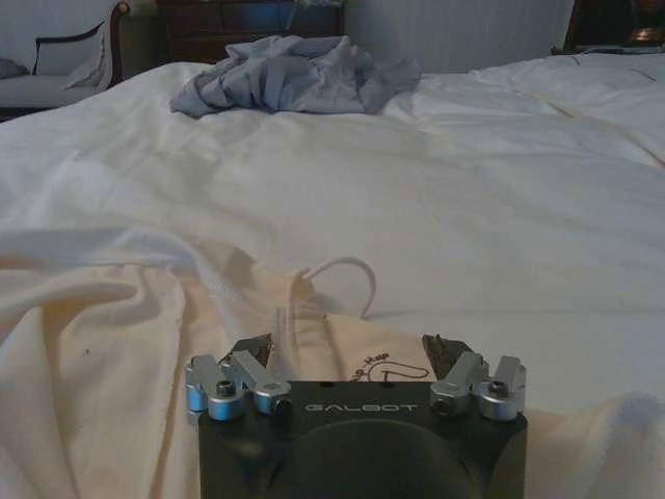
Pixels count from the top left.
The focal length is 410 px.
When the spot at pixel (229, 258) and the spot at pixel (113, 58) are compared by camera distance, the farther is the spot at pixel (113, 58).
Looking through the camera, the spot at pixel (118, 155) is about 20.7 inches away.
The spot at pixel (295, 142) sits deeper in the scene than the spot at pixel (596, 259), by 10.2 inches.
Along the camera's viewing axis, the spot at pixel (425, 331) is 9.9 inches out.
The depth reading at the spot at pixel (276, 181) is 18.1 inches.
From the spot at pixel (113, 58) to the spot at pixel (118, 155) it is 95.4 inches.
